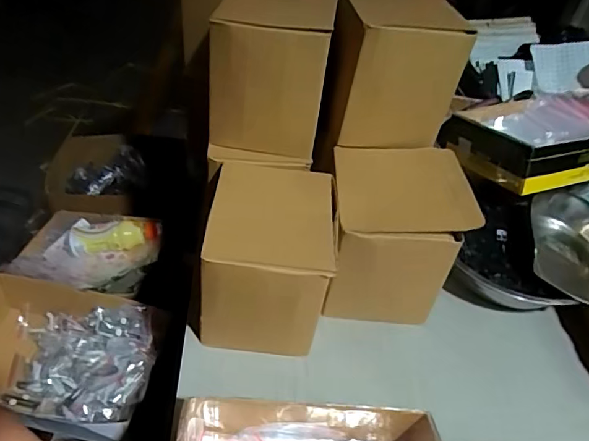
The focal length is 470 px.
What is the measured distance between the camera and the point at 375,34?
0.53 m

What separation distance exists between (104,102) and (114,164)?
3.840ft

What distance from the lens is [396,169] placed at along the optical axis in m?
0.65

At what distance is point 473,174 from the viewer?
0.78 m

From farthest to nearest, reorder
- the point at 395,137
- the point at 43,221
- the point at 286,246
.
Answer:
the point at 43,221
the point at 395,137
the point at 286,246

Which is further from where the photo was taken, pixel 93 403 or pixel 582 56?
pixel 582 56

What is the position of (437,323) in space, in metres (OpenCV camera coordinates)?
(0.189, 0.138, 0.647)

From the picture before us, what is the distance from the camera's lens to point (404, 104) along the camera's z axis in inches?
23.80

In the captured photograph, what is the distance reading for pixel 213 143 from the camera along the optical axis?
60.5 centimetres

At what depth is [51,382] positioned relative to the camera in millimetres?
766

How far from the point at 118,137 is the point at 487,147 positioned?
1.05m

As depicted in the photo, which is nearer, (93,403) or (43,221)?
(93,403)

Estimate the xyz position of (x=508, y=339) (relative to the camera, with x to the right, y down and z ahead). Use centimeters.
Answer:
(28.9, 16.1, 66.3)

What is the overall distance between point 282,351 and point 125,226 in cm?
56.8

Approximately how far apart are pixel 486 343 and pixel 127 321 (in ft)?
1.86

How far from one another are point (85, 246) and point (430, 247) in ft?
2.48

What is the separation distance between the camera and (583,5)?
136.9 cm

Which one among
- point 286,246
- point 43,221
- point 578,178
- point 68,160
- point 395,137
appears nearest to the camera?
point 286,246

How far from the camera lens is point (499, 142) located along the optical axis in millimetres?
701

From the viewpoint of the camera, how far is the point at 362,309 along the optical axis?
0.62 meters

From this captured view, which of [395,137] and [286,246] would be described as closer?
[286,246]

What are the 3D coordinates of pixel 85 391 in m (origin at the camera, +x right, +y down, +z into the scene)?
(-0.337, 0.276, 0.739)

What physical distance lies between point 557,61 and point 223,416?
113.5 centimetres
